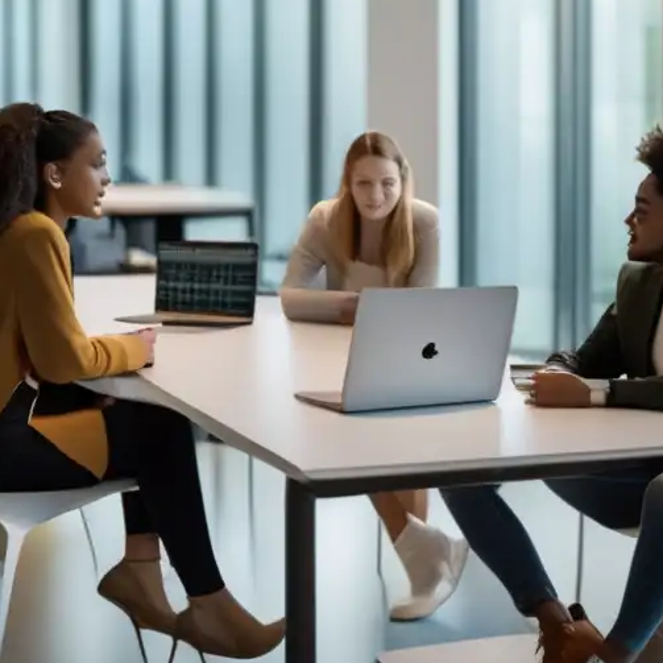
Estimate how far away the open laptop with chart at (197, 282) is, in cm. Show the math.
Opposite edges: (119, 318), (252, 320)
Actual size ≈ 33.6 cm
Size in the image = √((252 - 119)² + (320 - 318)²) = 133 px
Focal length ≈ 1590 px
Depth = focal length · actual size / size in the image = 1590 · 33.6 / 133 = 401.7 cm
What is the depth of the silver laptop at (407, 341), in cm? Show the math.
Opposite edges: (296, 393), (501, 389)
Actual size ≈ 35.4 cm
Size in the image = √((501 - 296)² + (393 - 389)²) = 205 px
Depth = focal length · actual size / size in the image = 1590 · 35.4 / 205 = 274.6 cm
